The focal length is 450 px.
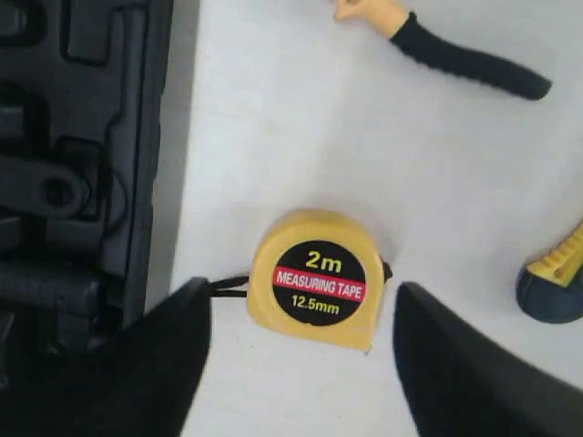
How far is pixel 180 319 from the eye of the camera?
113mm

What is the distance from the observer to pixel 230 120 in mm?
198

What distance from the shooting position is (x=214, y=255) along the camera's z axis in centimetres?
21.4

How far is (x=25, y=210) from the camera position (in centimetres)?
18.7

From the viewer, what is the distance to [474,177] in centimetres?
20.1

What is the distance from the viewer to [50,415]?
2.41 inches

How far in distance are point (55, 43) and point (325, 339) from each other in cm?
16.5

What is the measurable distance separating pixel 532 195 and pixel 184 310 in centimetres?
16.4

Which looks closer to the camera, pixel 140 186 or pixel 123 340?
pixel 123 340

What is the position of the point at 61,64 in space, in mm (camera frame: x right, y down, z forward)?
(-94, -56, 186)

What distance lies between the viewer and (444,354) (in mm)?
106

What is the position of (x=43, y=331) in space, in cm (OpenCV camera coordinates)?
(-11.3, 6.0, 20.6)

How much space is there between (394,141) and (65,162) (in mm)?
143

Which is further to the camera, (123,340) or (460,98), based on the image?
(460,98)

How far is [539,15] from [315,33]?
9.2 centimetres

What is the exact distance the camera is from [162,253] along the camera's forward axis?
21.5cm

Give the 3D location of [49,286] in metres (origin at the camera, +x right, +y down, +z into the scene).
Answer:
(-0.099, 0.035, 0.186)

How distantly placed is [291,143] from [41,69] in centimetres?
10.7

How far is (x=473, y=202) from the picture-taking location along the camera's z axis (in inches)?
7.99

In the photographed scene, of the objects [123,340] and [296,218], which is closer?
[123,340]

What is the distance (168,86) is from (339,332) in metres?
0.13
